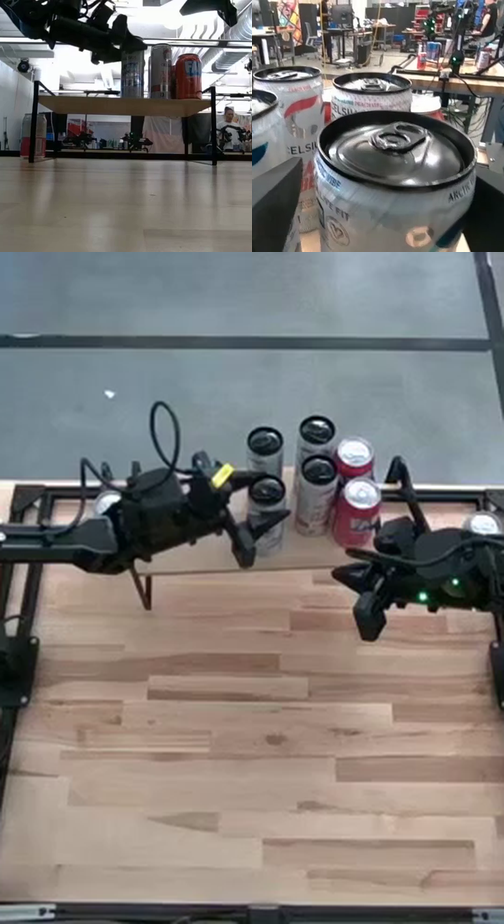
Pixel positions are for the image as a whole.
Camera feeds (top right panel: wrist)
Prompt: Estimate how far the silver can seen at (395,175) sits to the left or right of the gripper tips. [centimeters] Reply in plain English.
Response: It's 0.5 cm to the right.

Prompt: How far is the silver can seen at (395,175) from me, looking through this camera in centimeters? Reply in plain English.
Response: Somewhere near 7.0 cm.

